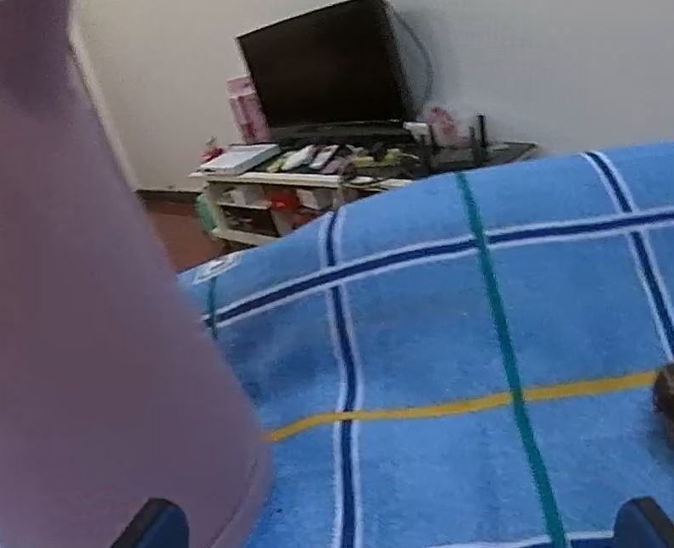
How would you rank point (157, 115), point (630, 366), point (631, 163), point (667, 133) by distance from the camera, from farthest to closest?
point (157, 115)
point (667, 133)
point (631, 163)
point (630, 366)

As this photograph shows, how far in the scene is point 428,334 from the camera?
24.3 centimetres

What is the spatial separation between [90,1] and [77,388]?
406.1 cm

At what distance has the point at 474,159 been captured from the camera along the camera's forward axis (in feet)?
4.483

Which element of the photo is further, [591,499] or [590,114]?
[590,114]

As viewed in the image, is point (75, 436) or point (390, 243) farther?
point (390, 243)

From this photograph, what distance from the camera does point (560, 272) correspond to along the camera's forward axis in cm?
23.2

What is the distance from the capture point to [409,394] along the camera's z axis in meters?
0.231

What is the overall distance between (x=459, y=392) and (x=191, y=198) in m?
3.519

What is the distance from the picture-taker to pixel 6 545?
0.165 metres

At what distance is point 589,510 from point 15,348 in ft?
0.646

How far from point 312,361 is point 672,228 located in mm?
201

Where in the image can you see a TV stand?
(331, 167)

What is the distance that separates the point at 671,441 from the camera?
0.165m

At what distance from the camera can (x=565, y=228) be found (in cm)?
24.2

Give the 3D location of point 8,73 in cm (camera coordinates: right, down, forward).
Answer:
(-9.4, -6.0, 11.8)

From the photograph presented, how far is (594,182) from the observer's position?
251mm

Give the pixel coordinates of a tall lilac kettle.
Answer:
[8,294]

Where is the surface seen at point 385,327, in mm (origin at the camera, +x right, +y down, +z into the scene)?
(24, 26, 252)
